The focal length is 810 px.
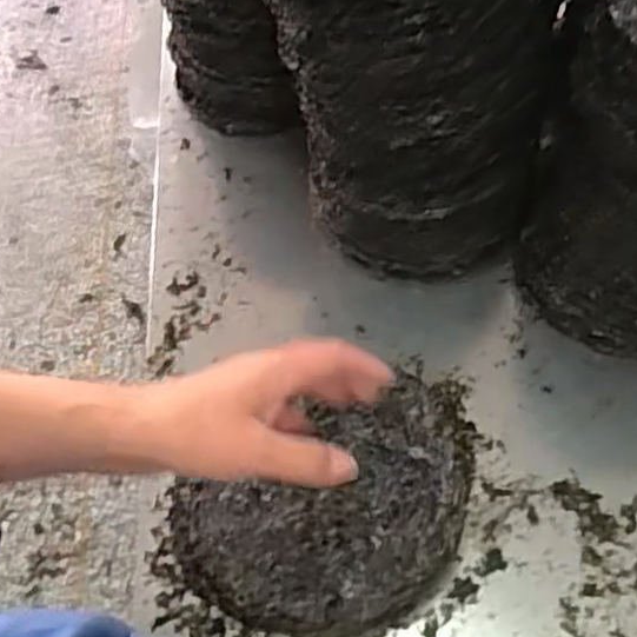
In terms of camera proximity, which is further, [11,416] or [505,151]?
[505,151]

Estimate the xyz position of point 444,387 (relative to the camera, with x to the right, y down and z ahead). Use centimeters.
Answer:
(10.6, 5.6, 68.6)

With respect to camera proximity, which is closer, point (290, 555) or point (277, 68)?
point (290, 555)

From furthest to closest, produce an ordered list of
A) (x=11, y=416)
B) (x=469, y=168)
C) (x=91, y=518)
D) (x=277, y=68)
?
(x=91, y=518), (x=277, y=68), (x=469, y=168), (x=11, y=416)

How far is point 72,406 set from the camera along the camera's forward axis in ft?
1.229

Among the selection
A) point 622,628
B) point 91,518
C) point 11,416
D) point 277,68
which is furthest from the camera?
point 91,518

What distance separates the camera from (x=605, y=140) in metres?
0.527

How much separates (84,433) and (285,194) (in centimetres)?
49.4

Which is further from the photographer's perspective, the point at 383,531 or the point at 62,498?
the point at 62,498

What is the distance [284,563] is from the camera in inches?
22.64

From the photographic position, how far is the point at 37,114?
7.176 feet

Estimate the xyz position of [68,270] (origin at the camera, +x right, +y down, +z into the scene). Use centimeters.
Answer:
(-55.2, -11.1, 179.8)

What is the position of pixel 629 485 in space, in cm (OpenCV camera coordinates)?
(23.6, 12.5, 62.6)

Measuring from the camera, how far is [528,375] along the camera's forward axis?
2.266 feet

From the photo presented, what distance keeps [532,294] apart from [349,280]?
0.559 feet

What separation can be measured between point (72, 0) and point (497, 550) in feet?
8.144

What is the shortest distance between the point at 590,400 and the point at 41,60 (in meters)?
2.187

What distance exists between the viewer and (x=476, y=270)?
75.1 cm

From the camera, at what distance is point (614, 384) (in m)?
0.678

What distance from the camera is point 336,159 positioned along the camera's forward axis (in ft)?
2.210

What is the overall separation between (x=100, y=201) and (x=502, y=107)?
1.488 m

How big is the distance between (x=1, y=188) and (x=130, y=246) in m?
0.438

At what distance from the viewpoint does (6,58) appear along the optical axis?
7.837 feet
